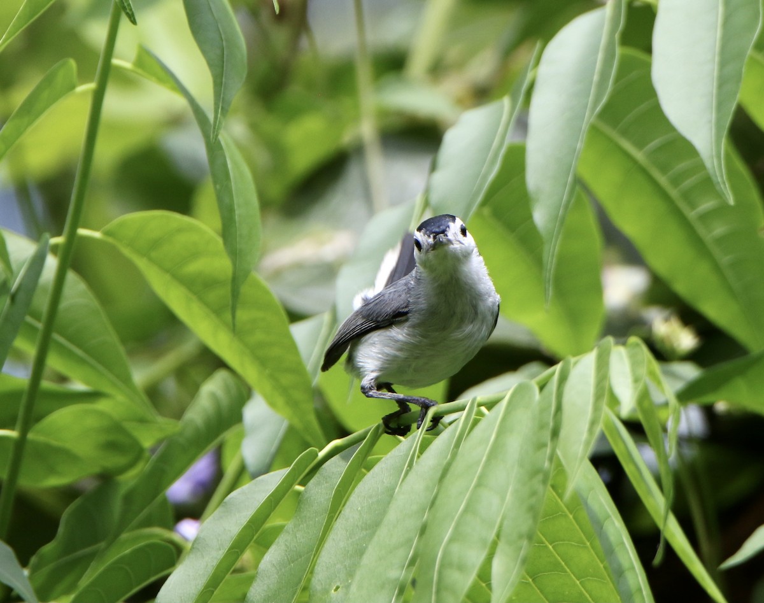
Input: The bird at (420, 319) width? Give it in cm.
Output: 3.5 cm
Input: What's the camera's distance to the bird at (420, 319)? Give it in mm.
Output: 356 mm
